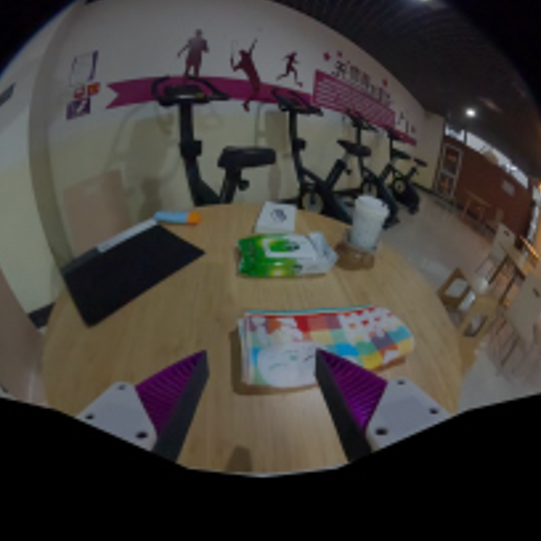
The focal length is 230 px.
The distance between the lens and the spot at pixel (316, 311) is 42cm.
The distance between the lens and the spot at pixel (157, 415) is 7cm.
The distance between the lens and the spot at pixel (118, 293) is 39cm.
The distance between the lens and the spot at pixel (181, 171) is 180cm.
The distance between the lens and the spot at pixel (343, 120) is 266cm.
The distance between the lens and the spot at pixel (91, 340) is 29cm.
